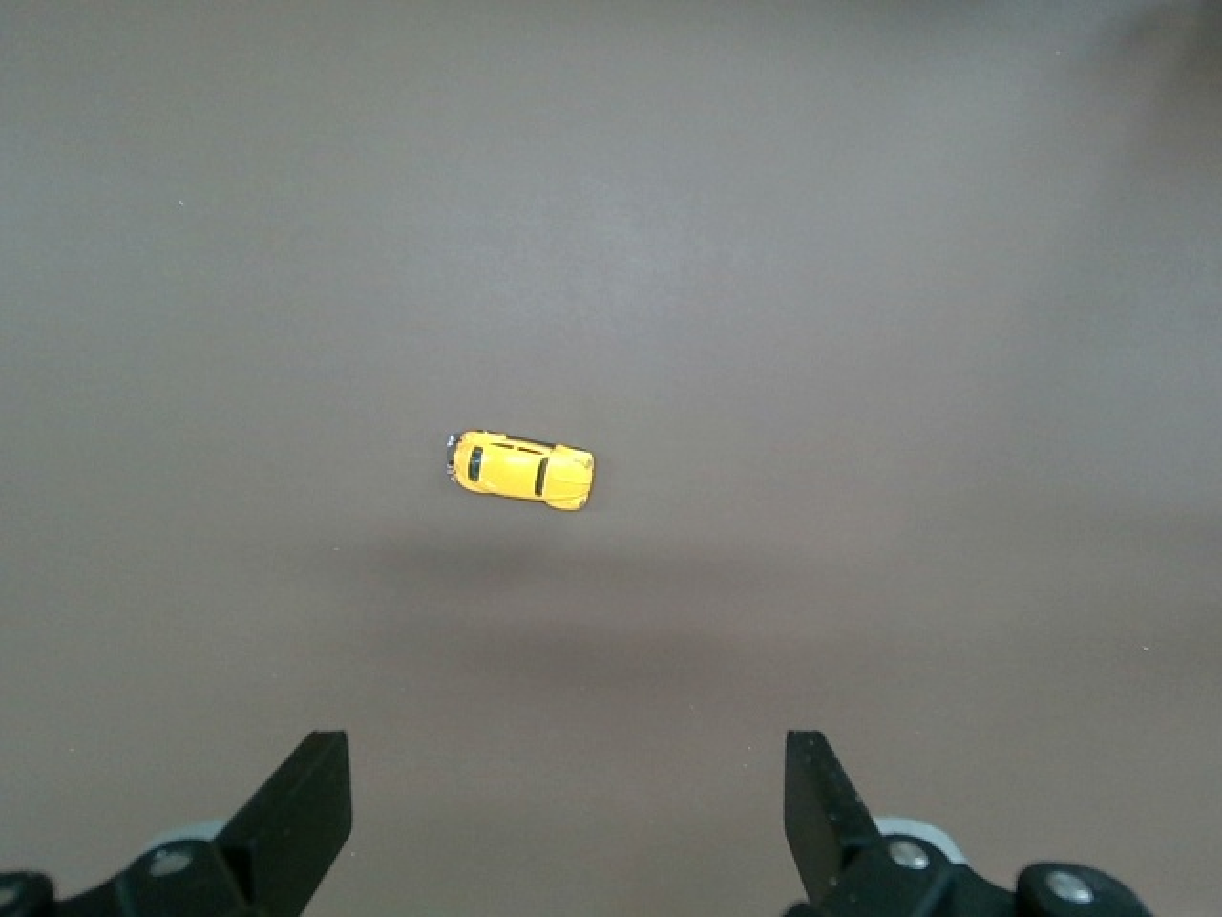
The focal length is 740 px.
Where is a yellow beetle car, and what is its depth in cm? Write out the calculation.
Location: (485, 463)
Endpoints: (447, 453), (591, 483)
Span in the image = √((591 - 447)² + (483 - 453)²) = 147 px
Physical span ≈ 11.1 cm
Depth = focal length · physical span / span in the image = 740 · 11.1 / 147 = 55.9 cm
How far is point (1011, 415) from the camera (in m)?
0.587
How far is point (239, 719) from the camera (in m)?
0.602
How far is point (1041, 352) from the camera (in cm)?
58.1
